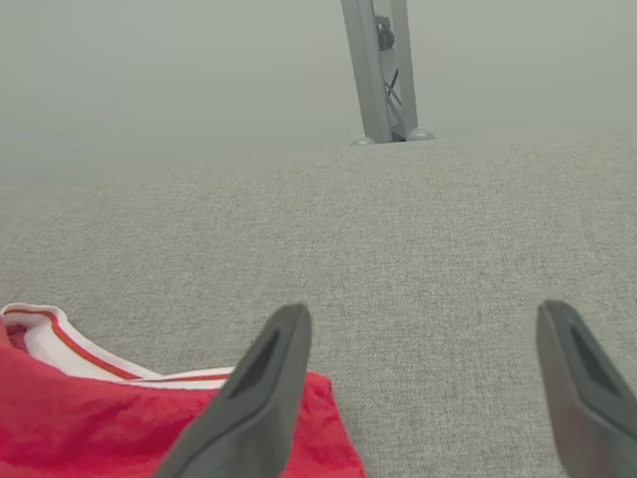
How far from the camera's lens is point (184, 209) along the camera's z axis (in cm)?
38.7

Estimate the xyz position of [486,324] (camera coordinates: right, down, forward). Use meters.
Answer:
(0.074, 0.038, 0.241)

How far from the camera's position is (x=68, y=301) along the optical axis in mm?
319

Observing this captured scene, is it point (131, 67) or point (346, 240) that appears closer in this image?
point (346, 240)

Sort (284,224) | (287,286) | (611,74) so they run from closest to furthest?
(287,286) → (284,224) → (611,74)

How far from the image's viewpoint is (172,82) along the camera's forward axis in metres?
0.741

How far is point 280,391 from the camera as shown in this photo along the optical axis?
8.4cm

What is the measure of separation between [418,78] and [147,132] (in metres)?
0.357

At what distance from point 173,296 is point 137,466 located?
0.111m

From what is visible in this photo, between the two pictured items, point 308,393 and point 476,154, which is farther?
point 476,154

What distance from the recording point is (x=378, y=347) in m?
0.244

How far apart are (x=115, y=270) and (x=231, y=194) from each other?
9.6 centimetres

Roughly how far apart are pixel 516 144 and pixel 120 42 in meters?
0.514

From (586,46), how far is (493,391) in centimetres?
57.7

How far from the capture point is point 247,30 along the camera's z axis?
692 millimetres

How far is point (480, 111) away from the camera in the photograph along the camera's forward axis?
71.5 cm

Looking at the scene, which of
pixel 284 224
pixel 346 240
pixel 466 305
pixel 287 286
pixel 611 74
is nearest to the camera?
pixel 466 305

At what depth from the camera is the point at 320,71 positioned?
0.710m

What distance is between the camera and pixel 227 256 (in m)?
0.327

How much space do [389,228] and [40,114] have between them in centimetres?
62.5

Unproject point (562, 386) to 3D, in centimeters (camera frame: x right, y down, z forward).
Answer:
(3.7, 2.3, 8.1)

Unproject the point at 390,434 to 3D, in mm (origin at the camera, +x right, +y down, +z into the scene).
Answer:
(26, 74, 207)

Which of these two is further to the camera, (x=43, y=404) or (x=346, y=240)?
(x=346, y=240)
